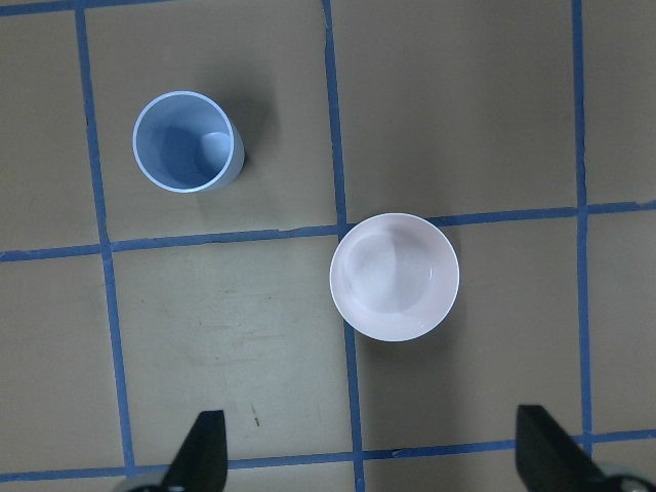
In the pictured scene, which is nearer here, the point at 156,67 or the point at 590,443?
the point at 156,67

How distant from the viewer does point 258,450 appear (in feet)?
1.627

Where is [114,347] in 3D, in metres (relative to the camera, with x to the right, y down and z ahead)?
(-0.222, 0.103, 0.487)

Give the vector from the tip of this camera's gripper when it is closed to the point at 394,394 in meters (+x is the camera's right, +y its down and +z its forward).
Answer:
(0.053, 0.093, 0.330)

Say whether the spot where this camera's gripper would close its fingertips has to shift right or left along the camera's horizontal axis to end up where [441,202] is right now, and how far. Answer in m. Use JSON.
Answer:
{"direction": "right", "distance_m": 0.097}

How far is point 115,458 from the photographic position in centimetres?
49.7

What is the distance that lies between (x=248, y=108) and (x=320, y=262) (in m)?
0.168

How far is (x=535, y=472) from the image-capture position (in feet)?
0.432

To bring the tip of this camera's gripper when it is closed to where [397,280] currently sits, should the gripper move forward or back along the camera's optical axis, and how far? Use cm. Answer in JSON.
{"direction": "forward", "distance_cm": 31.6}

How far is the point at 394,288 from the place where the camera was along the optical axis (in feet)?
1.566

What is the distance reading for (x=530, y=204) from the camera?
47.2cm

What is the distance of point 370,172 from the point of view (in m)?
0.470

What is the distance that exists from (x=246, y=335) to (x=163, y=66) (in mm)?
279

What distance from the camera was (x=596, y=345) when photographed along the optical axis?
1.589ft

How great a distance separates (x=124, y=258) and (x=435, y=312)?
1.021ft

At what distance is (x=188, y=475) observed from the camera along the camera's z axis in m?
0.111

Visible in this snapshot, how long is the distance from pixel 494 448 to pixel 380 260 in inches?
9.09

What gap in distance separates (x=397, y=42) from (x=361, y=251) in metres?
0.206

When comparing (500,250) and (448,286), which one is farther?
(500,250)

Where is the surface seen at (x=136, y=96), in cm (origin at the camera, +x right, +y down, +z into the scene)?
(-19.0, -14.8, 46.6)

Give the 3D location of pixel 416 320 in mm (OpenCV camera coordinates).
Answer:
(83, 70, 457)

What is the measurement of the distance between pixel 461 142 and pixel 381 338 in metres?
0.206

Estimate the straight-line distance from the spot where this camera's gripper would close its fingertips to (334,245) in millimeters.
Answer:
322

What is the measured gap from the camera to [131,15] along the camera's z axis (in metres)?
0.458

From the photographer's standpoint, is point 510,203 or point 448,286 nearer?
point 448,286
